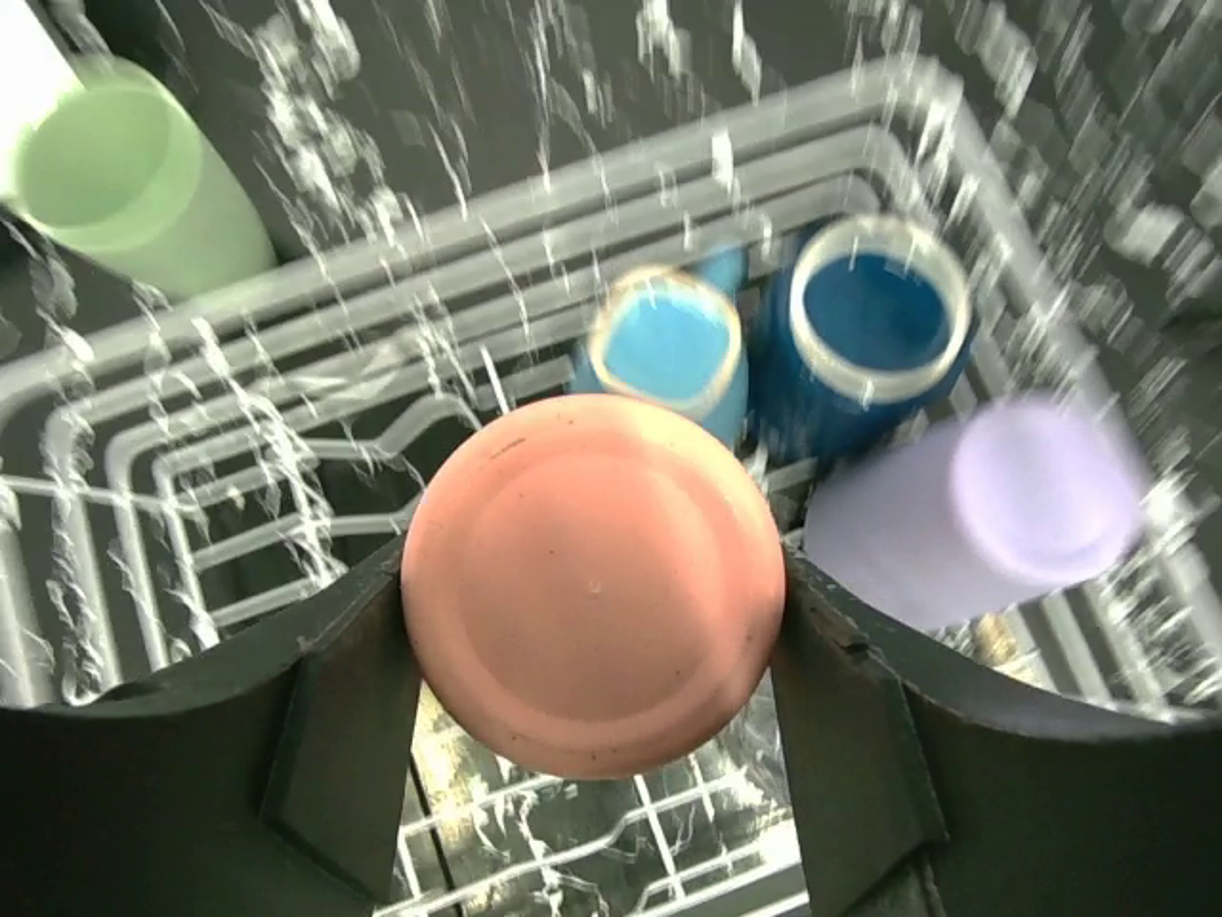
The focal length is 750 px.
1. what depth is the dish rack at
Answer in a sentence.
The distance from the camera to the dish rack is 0.39 m.
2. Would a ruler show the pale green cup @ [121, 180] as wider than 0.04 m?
yes
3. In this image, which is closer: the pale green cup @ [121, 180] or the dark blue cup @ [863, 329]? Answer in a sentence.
Comparing the pale green cup @ [121, 180] with the dark blue cup @ [863, 329], the nearer to the camera is the dark blue cup.
